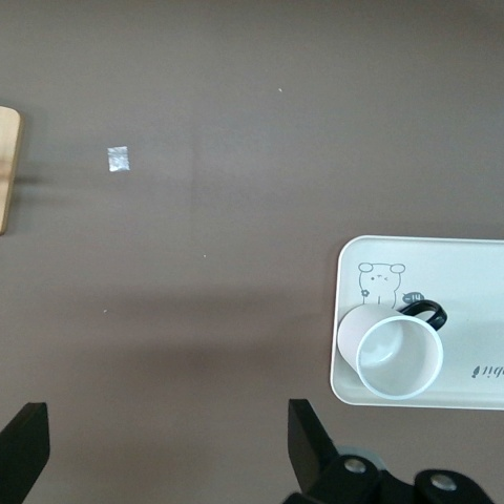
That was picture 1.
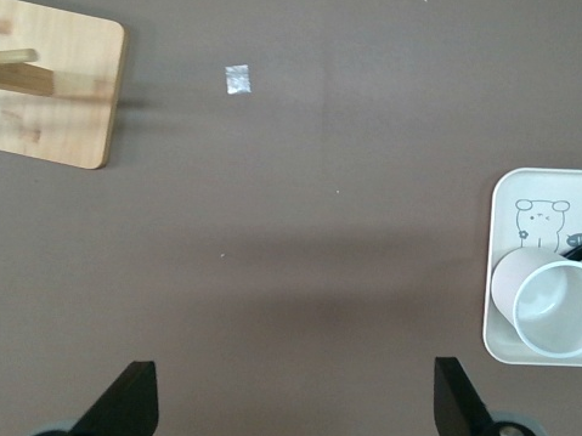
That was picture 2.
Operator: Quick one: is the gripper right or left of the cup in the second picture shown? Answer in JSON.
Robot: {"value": "left"}
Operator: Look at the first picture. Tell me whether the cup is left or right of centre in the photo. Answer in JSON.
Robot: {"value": "right"}
